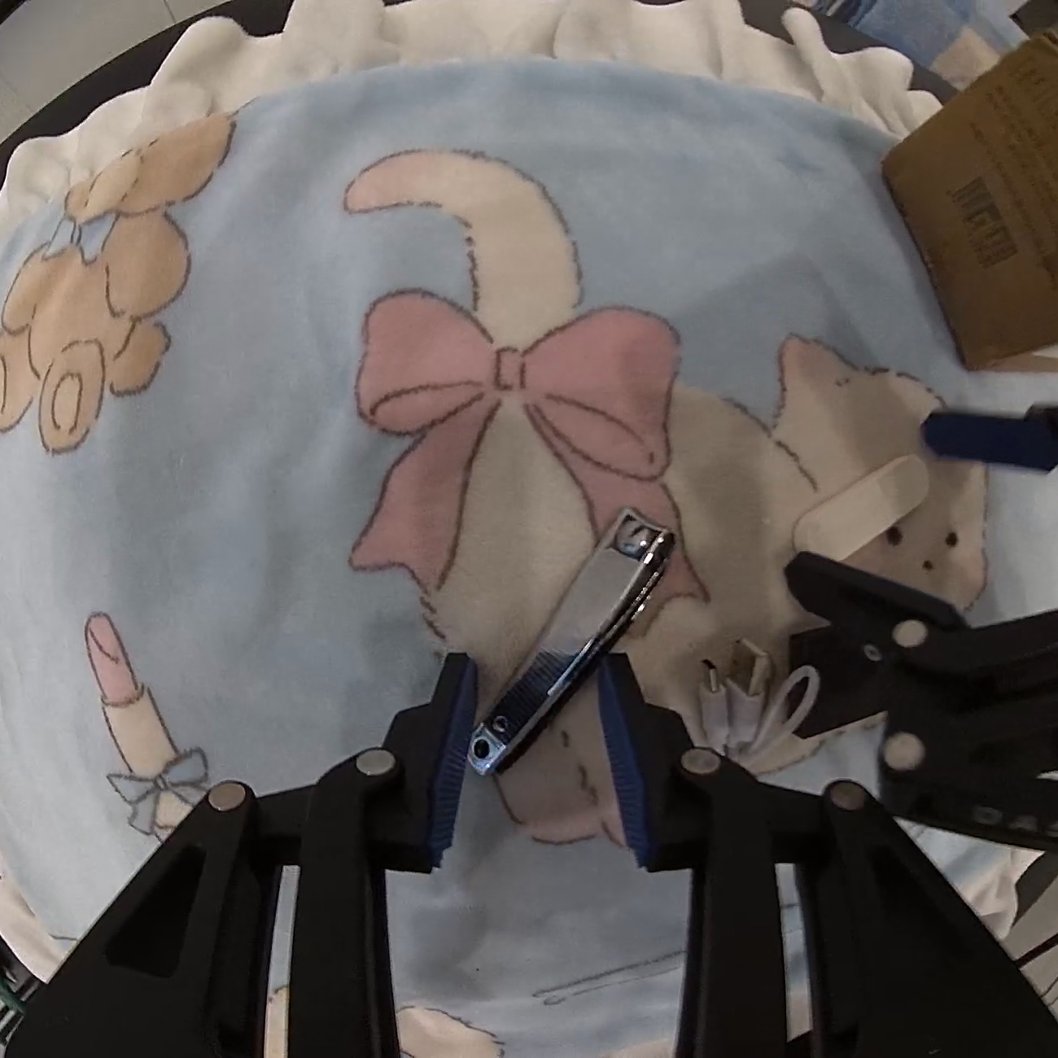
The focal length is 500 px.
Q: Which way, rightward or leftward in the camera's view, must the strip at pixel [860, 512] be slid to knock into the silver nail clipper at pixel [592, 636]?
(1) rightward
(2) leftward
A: (2) leftward
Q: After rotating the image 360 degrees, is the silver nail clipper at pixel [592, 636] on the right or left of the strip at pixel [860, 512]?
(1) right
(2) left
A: (2) left
